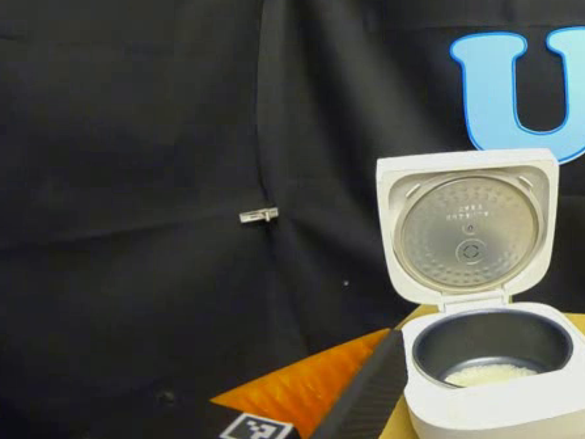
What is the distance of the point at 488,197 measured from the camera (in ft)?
1.601

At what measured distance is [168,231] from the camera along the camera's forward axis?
93.9 cm

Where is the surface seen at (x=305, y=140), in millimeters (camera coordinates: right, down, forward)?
(29, -216, 1030)

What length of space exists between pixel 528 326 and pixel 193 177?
2.519 ft

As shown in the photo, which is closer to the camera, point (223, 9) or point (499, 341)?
point (499, 341)

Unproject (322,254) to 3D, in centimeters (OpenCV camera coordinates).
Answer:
(7.5, 10.2, 110.0)

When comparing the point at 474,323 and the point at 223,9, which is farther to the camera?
the point at 223,9

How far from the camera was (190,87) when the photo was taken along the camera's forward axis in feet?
3.005

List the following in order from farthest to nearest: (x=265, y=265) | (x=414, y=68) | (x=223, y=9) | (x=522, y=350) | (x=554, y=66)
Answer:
(x=265, y=265)
(x=223, y=9)
(x=414, y=68)
(x=554, y=66)
(x=522, y=350)

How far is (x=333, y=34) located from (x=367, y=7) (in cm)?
10.9

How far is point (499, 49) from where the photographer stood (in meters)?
0.675

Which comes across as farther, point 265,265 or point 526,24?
point 265,265

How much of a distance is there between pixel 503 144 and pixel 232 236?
68.7 centimetres

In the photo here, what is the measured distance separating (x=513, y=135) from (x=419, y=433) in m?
0.642

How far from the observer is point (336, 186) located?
1021mm

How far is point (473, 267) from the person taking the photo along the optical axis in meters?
0.562

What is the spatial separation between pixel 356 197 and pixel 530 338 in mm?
579

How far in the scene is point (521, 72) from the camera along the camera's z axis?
0.662 m

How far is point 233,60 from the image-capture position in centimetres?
97.2

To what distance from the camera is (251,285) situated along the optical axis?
1.106 metres

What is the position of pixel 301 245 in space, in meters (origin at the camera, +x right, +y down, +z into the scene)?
(0.022, 0.077, 1.122)

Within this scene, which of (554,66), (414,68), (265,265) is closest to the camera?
(554,66)

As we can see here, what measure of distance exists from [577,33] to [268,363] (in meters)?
1.196
